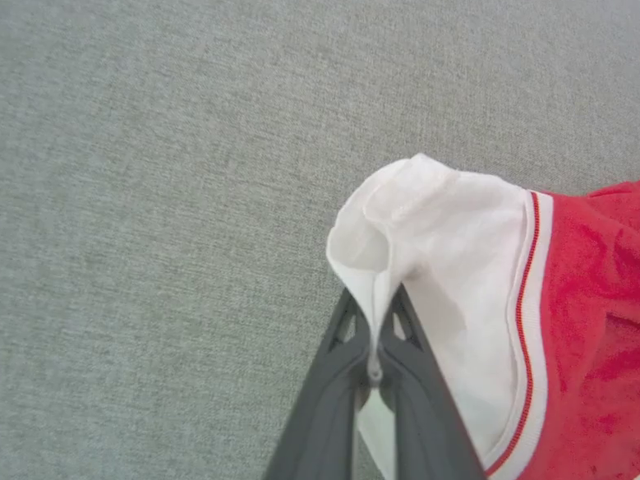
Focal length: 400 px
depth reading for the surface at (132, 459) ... 14.0 centimeters
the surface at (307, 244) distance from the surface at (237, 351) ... 4.7 centimeters
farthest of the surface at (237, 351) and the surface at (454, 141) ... the surface at (454, 141)
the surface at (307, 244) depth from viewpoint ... 16.1 centimeters
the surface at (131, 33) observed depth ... 18.1 centimeters
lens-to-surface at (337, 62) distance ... 19.2 centimeters
